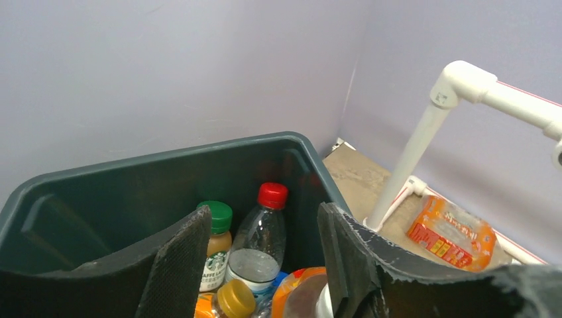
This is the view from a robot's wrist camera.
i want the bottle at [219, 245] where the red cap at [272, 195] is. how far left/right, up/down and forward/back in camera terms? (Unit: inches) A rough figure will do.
Right by 2 in, up by 2 in, forward by 0 in
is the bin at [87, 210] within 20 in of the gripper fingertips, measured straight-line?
Yep
